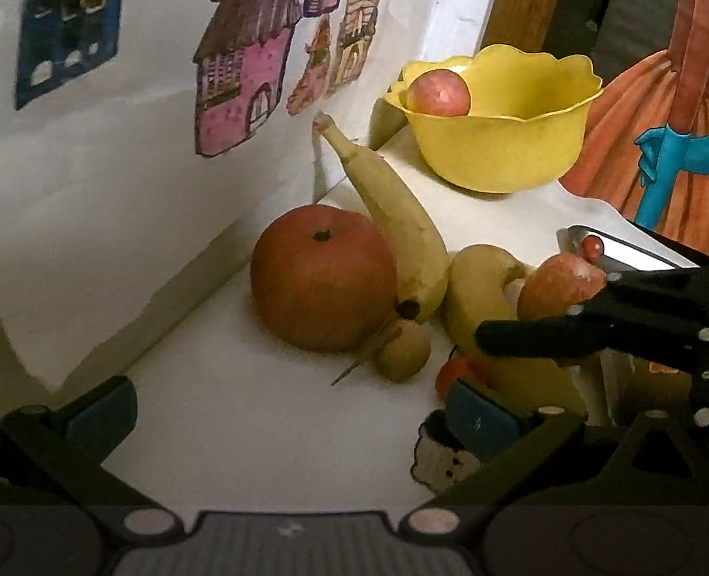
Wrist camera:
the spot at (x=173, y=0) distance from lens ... 0.120 m.
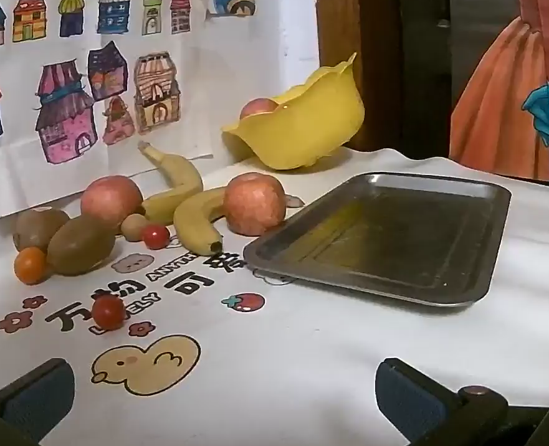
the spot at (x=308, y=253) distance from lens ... 0.422 m.
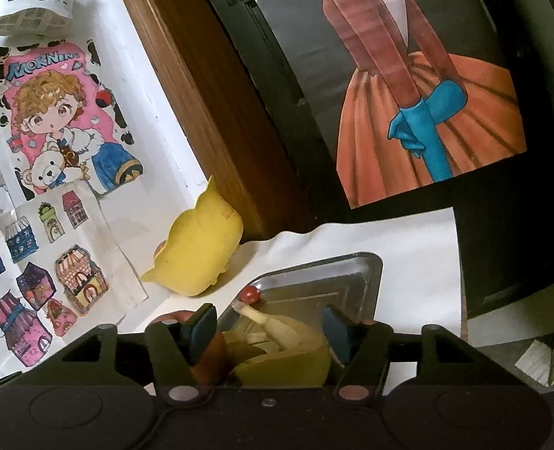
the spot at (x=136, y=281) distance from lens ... 0.491 m.
